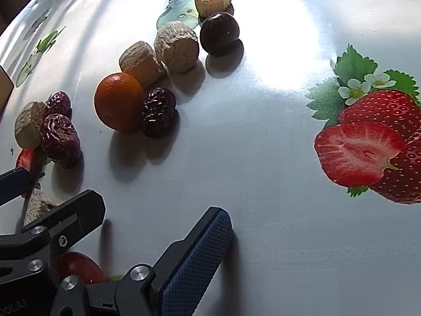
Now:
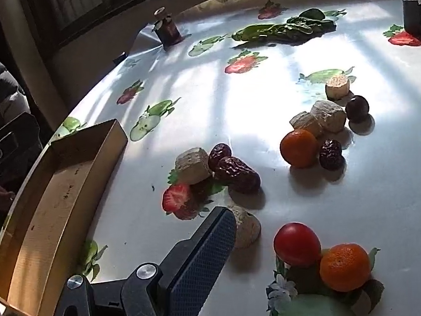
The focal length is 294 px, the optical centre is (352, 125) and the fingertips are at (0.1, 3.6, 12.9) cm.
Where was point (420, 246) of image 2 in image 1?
out of view
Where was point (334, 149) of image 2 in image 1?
[157, 105]
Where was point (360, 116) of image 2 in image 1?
[222, 45]
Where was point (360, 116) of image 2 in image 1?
[223, 45]
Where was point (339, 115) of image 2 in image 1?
[185, 45]
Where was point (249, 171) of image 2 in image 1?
[60, 140]
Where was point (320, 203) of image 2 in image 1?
[130, 195]
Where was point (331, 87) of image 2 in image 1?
[200, 1]
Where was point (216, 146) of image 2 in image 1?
[53, 96]
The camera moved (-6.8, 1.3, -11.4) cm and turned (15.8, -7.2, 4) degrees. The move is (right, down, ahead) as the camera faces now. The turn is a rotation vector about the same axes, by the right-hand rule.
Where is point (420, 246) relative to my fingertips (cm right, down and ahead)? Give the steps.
Match in image 1: out of view, so can't triangulate
Estimated depth ~ 18.4 cm
Right of the camera ~ 4.7 cm
Down from the camera ~ 8.2 cm
From the fingertips = (right, down, depth) - fingertips = (4.7, 8.2, 18.4) - (0.1, 3.6, 12.9) = (4.6, 4.6, 5.5) cm
If I closed now, would that point be between the fingertips? no
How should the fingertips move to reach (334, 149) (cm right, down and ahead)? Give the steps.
Match in image 1: (157, 105)
Lens distortion: too large to triangulate
Estimated depth ~ 25.0 cm
Right of the camera = (x - centre x) * depth / focal length = (334 - 352) * 25.0 / 294 = -1.5 cm
Down from the camera = (y - centre y) * depth / focal length = (149 - 125) * 25.0 / 294 = 2.0 cm
From the fingertips = (right, down, depth) - fingertips = (-1.5, 2.0, 25.0) - (0.1, 3.6, 12.9) = (-1.6, -1.6, 12.1) cm
If I closed now, would that point be between the fingertips? no
